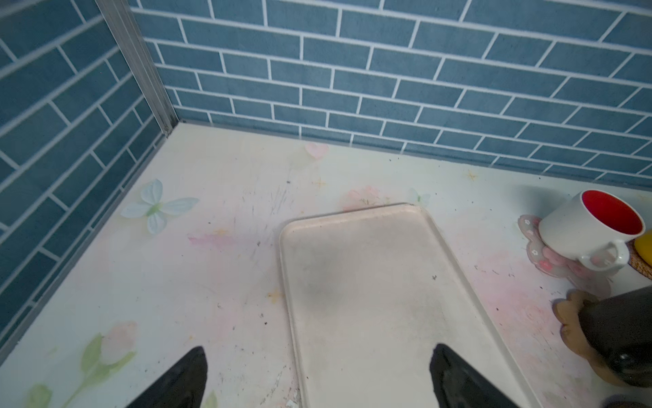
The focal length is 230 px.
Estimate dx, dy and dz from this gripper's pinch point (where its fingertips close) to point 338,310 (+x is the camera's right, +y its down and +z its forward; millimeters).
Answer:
(27, 69, 220)

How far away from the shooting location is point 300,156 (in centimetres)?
48.2

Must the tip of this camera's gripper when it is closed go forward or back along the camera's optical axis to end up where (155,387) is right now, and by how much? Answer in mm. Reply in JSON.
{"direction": "back", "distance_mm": 23}

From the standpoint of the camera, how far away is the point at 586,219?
0.341m

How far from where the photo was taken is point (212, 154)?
1.536 ft

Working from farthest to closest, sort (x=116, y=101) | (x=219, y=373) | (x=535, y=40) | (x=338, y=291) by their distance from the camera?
1. (x=116, y=101)
2. (x=535, y=40)
3. (x=338, y=291)
4. (x=219, y=373)

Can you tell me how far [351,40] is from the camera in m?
0.383

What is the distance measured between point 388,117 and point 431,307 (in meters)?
0.356

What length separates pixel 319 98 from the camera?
472 mm

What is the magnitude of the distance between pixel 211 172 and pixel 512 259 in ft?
1.827

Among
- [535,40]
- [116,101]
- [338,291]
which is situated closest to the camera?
[338,291]

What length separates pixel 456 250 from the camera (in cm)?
38.4

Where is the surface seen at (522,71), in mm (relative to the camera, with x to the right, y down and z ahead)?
(354, -238, 397)

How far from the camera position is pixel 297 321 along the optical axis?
11.98 inches

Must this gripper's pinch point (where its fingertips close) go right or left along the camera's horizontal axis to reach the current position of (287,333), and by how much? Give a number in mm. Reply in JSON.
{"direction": "left", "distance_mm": 41}

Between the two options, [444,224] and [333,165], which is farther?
[333,165]

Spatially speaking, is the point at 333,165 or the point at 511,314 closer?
the point at 511,314

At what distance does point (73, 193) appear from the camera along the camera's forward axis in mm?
375

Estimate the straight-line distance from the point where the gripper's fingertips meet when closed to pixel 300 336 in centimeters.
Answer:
22.1

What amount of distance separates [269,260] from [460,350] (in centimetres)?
28.7

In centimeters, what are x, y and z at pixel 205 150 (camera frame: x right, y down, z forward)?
(-23.6, -13.0, 47.5)

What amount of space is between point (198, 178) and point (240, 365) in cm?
31.3

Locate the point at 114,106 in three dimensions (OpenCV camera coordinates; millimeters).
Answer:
(-383, -196, 429)

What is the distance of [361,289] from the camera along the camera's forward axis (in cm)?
33.3

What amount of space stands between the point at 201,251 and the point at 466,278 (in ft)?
1.327

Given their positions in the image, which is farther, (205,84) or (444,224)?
(205,84)

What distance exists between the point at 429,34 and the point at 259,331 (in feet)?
1.600
